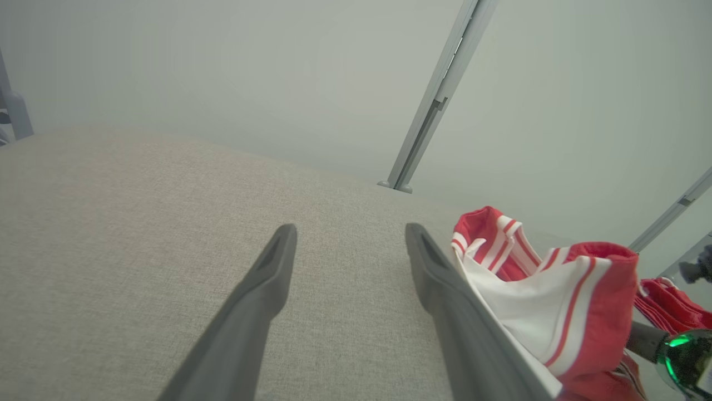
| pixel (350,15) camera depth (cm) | 56.1 |
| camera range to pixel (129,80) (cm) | 58.5 |
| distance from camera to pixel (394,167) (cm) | 78.1 |
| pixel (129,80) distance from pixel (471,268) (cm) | 78.7 |
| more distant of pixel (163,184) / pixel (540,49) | pixel (540,49) |
